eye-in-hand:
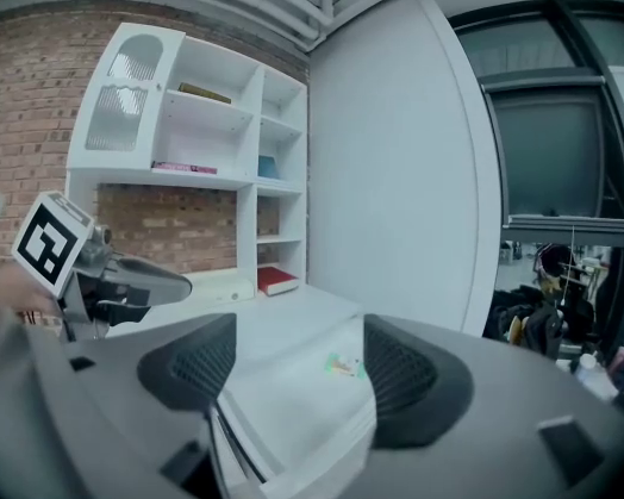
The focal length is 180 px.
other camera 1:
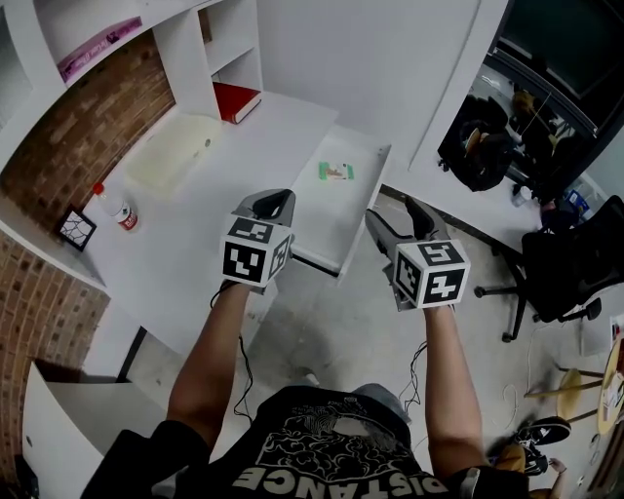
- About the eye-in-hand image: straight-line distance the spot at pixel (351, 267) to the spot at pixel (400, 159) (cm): 67
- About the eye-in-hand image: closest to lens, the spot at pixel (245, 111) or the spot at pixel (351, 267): spot at pixel (245, 111)
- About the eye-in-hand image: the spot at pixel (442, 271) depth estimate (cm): 75
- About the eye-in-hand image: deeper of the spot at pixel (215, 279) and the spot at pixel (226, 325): spot at pixel (215, 279)
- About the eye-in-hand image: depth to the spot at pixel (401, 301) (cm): 90
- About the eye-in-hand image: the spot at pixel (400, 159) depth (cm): 82
